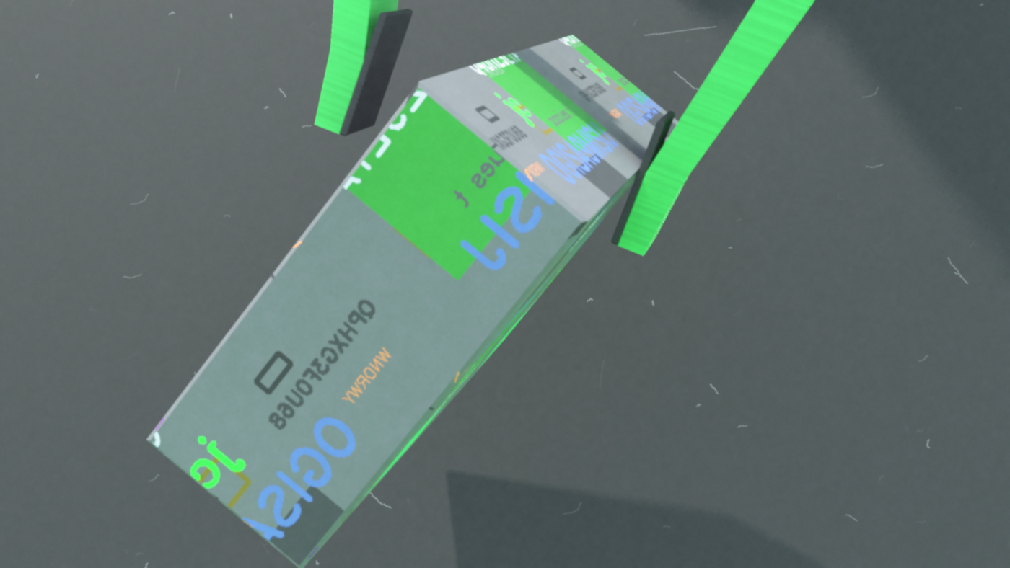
In this photo, of the box located at column 406, row 285 and point column 327, row 125, the more distant one is point column 327, row 125.
In this photo, of point column 539, row 347 and point column 635, row 233, the more distant one is point column 539, row 347.
In this photo, of point column 631, row 156 and point column 861, row 141, the more distant one is point column 861, row 141.
In this photo, of point column 481, row 83 and point column 1005, row 452, the more distant one is point column 1005, row 452.
The distance of the box located at column 406, row 285 from point column 861, row 141 is about 270 millimetres.
